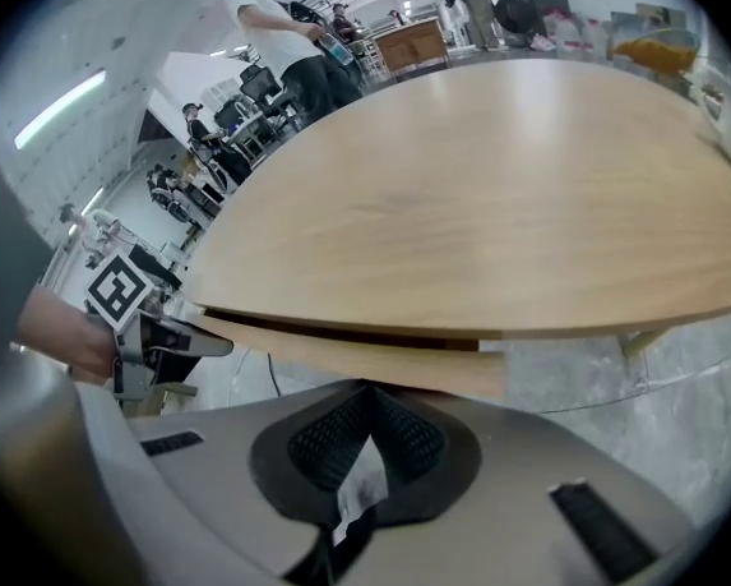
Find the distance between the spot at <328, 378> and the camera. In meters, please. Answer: 0.609
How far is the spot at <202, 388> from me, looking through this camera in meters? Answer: 0.948
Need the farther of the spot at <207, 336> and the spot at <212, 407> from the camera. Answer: spot at <212, 407>
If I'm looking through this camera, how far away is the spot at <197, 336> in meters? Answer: 0.188
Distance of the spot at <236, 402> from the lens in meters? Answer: 0.760
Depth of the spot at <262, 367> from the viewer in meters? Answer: 0.780
